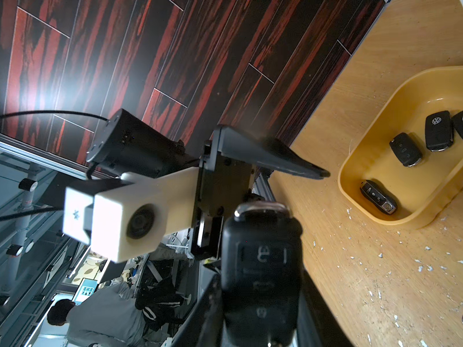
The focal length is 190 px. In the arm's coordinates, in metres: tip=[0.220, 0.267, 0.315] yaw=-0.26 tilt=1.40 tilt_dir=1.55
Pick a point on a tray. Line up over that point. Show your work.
Tray: at (453, 88)
Where the gripper would land: right of the image
Error right in the image ≈ 0.174 m (measured parallel to the ground, though from here the point appears left of the landing spot)
Error up in the image ≈ 0.290 m
Image right, in the arm's axes = (cos(yaw), sin(yaw)) = (cos(-0.26), sin(-0.26)) = (0.966, -0.257)
Image up, in the arm's axes = (-sin(yaw), cos(yaw)) = (0.257, 0.966)
Move = error right · image right + error up · image up = 0.174 · (0.966, -0.257) + 0.290 · (0.257, 0.966) = (0.243, 0.235) m
New position = tip + move = (0.220, 0.267) + (0.243, 0.235) = (0.463, 0.502) m
Distance to move = √(0.243² + 0.235²) = 0.338 m
Lined up to begin with (within 0.02 m)? 0.338 ≥ 0.02, so no
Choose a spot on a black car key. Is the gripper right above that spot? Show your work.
Black car key: at (439, 132)
Where the gripper would land: right of the image
Error right in the image ≈ 0.121 m (measured parallel to the ground, though from here the point appears left of the landing spot)
Error up in the image ≈ 0.241 m
Image right, in the arm's axes = (cos(yaw), sin(yaw)) = (cos(-0.26), sin(-0.26)) = (0.966, -0.257)
Image up, in the arm's axes = (-sin(yaw), cos(yaw)) = (0.257, 0.966)
Move = error right · image right + error up · image up = 0.121 · (0.966, -0.257) + 0.241 · (0.257, 0.966) = (0.179, 0.202) m
New position = tip + move = (0.220, 0.267) + (0.179, 0.202) = (0.399, 0.469) m
Distance to move = √(0.179² + 0.202²) = 0.270 m
Lined up (within 0.02 m)? 0.270 ≥ 0.02, so no
